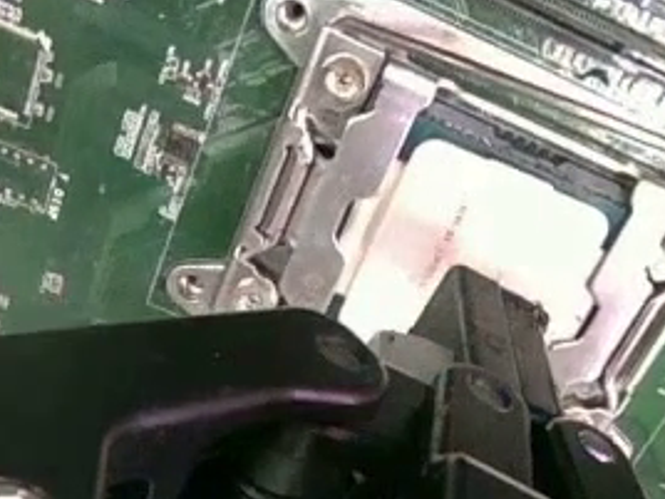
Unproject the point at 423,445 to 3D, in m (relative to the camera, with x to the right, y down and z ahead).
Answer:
(0.010, 0.022, 0.108)

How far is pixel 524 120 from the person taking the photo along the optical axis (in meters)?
0.176

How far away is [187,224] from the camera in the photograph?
195 mm

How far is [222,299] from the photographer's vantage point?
195 mm

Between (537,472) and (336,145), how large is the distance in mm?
82

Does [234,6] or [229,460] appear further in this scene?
[234,6]

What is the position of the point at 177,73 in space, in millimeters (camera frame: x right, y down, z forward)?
(-27, -31, 184)

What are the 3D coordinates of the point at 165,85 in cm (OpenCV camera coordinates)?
(-3.0, -2.9, 18.5)

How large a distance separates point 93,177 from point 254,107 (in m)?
0.034

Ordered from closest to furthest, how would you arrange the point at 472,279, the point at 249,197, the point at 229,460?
the point at 229,460 → the point at 472,279 → the point at 249,197

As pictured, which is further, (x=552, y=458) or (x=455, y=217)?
(x=455, y=217)

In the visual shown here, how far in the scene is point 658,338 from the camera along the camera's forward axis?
0.618ft

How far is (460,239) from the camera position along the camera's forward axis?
0.597ft

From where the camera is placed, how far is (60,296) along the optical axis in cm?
20.3

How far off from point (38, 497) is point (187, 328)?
0.032 meters

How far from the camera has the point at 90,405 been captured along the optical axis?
86 millimetres

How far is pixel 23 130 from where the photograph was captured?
191 mm

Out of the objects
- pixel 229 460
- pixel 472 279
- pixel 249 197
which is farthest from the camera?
pixel 249 197

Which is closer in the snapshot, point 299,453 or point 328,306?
point 299,453

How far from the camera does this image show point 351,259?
0.611 ft

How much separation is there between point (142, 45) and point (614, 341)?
0.103 meters

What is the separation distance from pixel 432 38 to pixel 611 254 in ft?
0.166

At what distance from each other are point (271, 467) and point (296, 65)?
9.3cm
